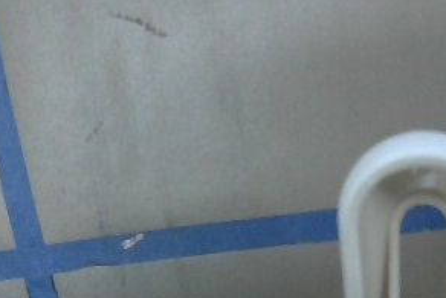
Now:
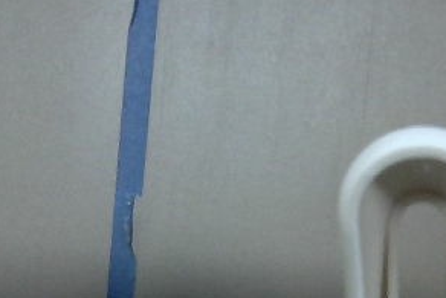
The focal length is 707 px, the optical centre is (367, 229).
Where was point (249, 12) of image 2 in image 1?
out of view
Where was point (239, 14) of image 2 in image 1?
out of view
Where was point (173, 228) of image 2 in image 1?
out of view
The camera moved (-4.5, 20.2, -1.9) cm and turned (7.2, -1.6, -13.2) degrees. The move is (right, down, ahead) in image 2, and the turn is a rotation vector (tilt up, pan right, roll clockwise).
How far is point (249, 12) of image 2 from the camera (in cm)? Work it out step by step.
Match in image 1: out of view, so can't triangulate
Depth by eye ~ 24.2 cm
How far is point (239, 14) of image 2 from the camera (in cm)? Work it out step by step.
Match in image 1: out of view, so can't triangulate
Depth by eye ~ 24.2 cm
